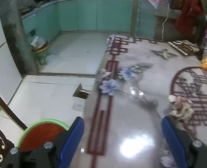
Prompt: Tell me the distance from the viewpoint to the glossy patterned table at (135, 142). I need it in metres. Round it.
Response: 0.27m

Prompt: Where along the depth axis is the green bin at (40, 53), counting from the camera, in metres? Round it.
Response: 1.66m

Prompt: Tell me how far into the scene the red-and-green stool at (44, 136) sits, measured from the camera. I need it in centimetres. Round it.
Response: 43cm

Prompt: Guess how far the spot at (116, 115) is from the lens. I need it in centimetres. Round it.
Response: 33cm

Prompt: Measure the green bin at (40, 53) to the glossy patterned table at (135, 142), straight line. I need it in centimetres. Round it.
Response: 179cm

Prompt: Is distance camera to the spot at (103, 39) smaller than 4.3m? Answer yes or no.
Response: Yes

